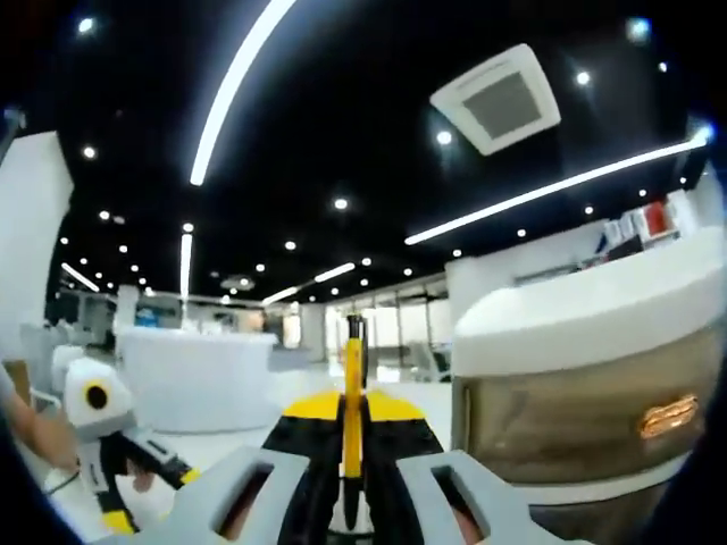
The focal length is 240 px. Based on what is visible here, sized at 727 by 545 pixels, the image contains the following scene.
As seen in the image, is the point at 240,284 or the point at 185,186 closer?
the point at 185,186

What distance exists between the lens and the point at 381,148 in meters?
2.134

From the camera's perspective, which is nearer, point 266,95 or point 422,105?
point 266,95

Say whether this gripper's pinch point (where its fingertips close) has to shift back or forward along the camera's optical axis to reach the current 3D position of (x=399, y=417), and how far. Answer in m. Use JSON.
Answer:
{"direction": "back", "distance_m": 0.045}

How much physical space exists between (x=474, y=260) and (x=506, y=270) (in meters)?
0.738

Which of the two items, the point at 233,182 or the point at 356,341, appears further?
the point at 233,182

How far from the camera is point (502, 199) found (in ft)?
9.187

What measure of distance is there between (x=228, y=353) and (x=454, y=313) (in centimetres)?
487.8

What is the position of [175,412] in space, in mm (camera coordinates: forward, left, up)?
(355, 394, -286)

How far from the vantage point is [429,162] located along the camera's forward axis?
2.296 metres

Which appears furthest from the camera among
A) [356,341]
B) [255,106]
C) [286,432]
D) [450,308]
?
[450,308]

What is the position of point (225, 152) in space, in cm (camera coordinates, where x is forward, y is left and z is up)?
(195.1, 134.3, 132.3)

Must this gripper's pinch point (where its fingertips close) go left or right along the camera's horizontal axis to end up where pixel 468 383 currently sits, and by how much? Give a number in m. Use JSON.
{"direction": "right", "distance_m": 0.041}

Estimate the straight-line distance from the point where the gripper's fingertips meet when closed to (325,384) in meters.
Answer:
1.092

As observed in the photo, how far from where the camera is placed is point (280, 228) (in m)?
3.567

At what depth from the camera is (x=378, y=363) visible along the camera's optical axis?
551.2 centimetres

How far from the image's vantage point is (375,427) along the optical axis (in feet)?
0.252

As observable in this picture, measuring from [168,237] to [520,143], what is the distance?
535.3cm

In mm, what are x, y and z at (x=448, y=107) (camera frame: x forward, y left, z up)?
(1363, -688, 1309)

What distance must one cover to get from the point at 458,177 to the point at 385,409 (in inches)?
117.03

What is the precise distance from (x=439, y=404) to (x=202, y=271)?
5.756 meters

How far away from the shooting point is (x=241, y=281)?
16.754 feet

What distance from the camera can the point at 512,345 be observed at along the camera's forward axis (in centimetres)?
8.2

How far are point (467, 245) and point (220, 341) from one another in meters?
4.737

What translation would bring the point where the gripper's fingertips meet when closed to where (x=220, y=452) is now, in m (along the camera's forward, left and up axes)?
(0.196, 0.274, -0.276)

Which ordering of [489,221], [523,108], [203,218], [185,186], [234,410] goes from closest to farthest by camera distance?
[234,410] < [523,108] < [185,186] < [203,218] < [489,221]

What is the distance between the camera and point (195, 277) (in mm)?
4826
